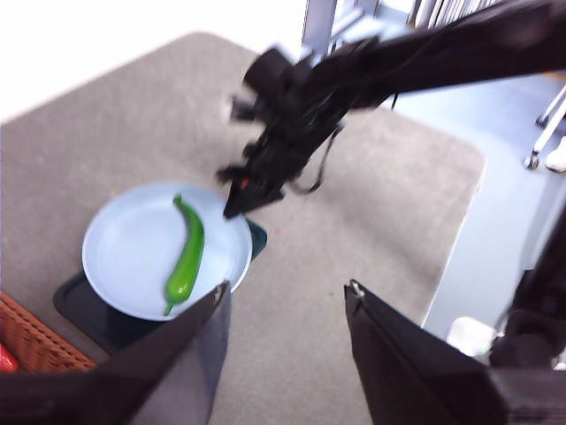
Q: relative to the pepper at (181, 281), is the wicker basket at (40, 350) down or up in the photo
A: Down
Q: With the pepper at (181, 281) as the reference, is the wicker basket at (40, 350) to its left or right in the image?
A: Left
